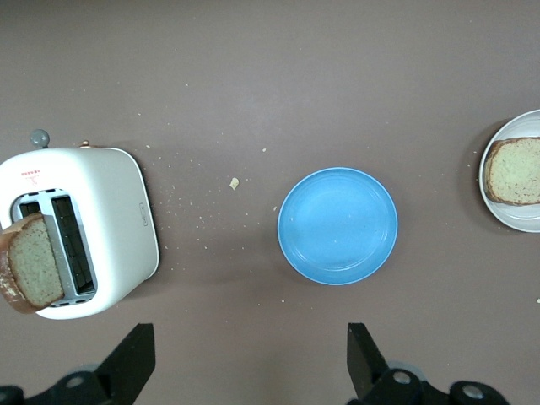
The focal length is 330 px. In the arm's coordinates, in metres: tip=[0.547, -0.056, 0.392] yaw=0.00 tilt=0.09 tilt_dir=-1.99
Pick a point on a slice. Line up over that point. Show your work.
Slice: pixel (30, 286)
Where the gripper would land: (274, 203)
Offset right in the image ≈ -0.271 m
Offset up in the image ≈ -0.058 m
Image right, in the arm's axes = (cos(yaw), sin(yaw)) = (cos(0.00), sin(0.00)) = (1.000, 0.000)
Image up, in the arm's axes = (-sin(yaw), cos(yaw)) = (0.000, 1.000)
Move = offset right × image right + offset up × image up = -0.271 × (1.000, 0.000) + (-0.058) × (0.000, 1.000) = (-0.271, -0.058) m
New position = tip + move = (0.547, -0.056) + (-0.271, -0.058) = (0.276, -0.114) m
Distance to move = √((-0.271)² + (-0.058)²) = 0.277 m
Lined up already (within 0.02 m)? 0.277 ≥ 0.02, so no
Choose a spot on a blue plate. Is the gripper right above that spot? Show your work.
Blue plate: pixel (338, 215)
Where the gripper would land: (274, 203)
Offset right in the image ≈ 0.108 m
Offset up in the image ≈ -0.021 m
Image right, in the arm's axes = (cos(yaw), sin(yaw)) = (cos(0.00), sin(0.00)) = (1.000, 0.000)
Image up, in the arm's axes = (-sin(yaw), cos(yaw)) = (0.000, 1.000)
Move = offset right × image right + offset up × image up = 0.108 × (1.000, 0.000) + (-0.021) × (0.000, 1.000) = (0.108, -0.021) m
New position = tip + move = (0.547, -0.056) + (0.108, -0.021) = (0.655, -0.077) m
Distance to move = √(0.108² + (-0.021)²) = 0.110 m
Lined up (within 0.02 m)? 0.110 ≥ 0.02, so no
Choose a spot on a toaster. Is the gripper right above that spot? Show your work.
Toaster: pixel (87, 189)
Where the gripper would land: (274, 203)
Offset right in the image ≈ -0.225 m
Offset up in the image ≈ 0.046 m
Image right, in the arm's axes = (cos(yaw), sin(yaw)) = (cos(0.00), sin(0.00)) = (1.000, 0.000)
Image up, in the arm's axes = (-sin(yaw), cos(yaw)) = (0.000, 1.000)
Move = offset right × image right + offset up × image up = -0.225 × (1.000, 0.000) + 0.046 × (0.000, 1.000) = (-0.225, 0.046) m
New position = tip + move = (0.547, -0.056) + (-0.225, 0.046) = (0.322, -0.010) m
Distance to move = √((-0.225)² + 0.046²) = 0.230 m
Lined up (within 0.02 m)? 0.230 ≥ 0.02, so no
